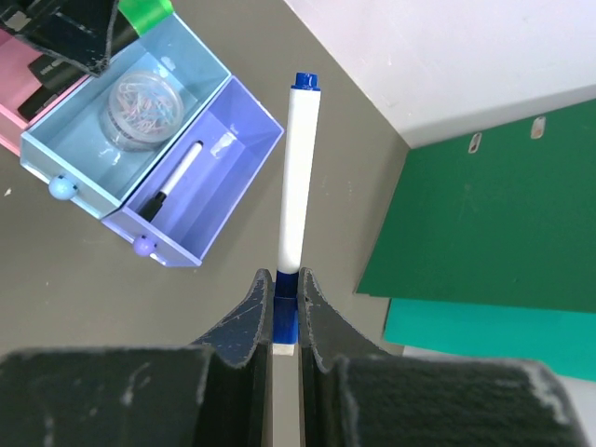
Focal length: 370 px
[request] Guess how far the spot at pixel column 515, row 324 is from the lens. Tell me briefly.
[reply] About 43.3 cm from the camera.
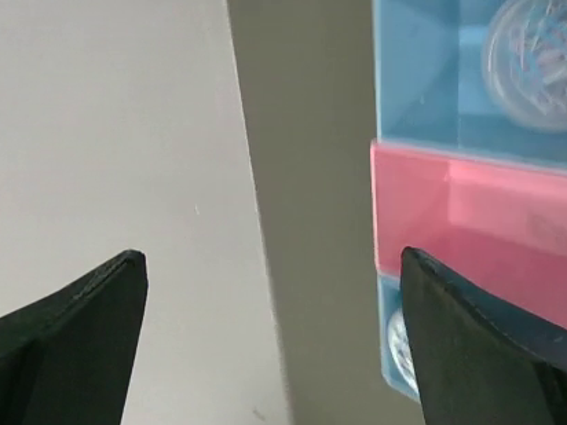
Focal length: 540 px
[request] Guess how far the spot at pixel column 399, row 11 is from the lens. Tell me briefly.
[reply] About 25.5 cm from the camera.
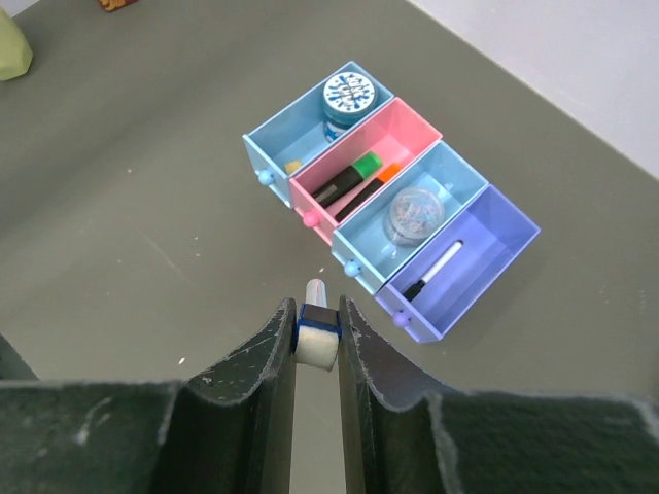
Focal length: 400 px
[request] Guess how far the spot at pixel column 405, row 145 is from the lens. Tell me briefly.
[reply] About 52.4 cm from the camera.
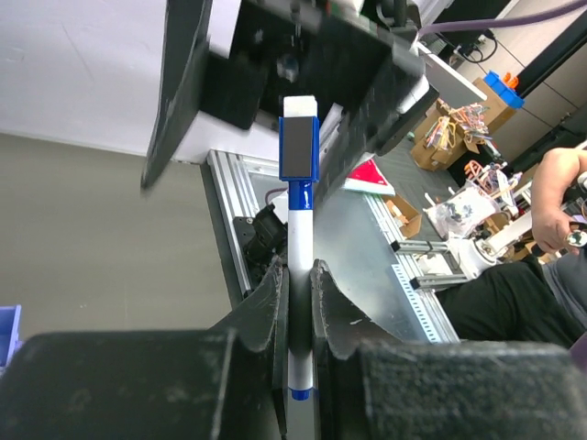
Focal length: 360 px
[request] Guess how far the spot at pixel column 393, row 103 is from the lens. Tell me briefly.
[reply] About 19.6 cm from the camera.
